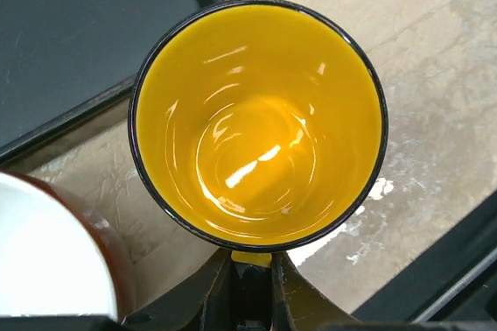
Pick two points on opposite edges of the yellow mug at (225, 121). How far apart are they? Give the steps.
Physical span ≈ 8.7 cm
Edges: (131, 112), (384, 137)
Span in pixels = sqrt((384 - 131)^2 + (137 - 112)^2) = 254 px
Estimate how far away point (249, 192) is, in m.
0.168
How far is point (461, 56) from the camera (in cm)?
22.2
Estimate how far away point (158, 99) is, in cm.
12.5
